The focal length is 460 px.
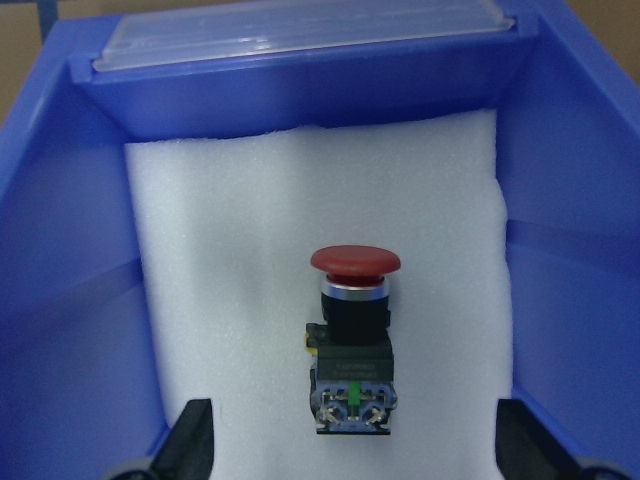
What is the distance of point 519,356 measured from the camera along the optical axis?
221 mm

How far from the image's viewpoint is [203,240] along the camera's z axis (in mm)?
218

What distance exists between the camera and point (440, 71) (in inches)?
7.35

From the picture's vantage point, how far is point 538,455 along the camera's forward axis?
117 mm

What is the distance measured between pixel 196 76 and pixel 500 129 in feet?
0.44

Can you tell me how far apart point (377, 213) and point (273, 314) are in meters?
0.07

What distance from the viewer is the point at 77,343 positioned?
0.539ft

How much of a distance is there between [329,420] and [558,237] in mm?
120

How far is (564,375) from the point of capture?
7.21 inches

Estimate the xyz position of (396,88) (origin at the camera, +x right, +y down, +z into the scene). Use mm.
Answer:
(31, -64, 194)

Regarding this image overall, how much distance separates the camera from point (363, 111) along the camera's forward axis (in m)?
0.21

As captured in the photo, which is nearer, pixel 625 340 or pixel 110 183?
pixel 625 340

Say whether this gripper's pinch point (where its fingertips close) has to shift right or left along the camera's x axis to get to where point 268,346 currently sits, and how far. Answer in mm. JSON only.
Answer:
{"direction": "left", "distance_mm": 39}

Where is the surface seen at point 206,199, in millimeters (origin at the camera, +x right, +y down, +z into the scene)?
(-54, -20, 216)

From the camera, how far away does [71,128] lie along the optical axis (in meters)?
0.17

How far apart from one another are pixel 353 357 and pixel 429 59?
0.12 metres

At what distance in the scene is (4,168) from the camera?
14.0 centimetres

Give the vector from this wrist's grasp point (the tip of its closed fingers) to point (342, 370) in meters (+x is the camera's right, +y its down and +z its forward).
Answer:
(-0.004, -0.003, 0.036)

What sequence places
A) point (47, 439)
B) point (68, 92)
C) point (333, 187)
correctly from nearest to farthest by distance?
point (47, 439)
point (68, 92)
point (333, 187)

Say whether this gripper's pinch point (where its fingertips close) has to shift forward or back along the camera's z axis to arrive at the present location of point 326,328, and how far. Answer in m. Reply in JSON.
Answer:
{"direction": "forward", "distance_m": 0.050}

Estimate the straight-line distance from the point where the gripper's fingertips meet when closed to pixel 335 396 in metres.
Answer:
0.04

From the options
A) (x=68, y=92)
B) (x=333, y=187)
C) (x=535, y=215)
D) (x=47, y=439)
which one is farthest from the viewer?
(x=333, y=187)

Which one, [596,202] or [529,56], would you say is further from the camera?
[529,56]

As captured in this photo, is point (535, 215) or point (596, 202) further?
point (535, 215)

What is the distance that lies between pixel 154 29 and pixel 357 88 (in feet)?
0.28

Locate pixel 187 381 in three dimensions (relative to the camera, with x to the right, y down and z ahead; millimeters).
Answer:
(-66, 68, 226)

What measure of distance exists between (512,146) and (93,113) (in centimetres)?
17.6
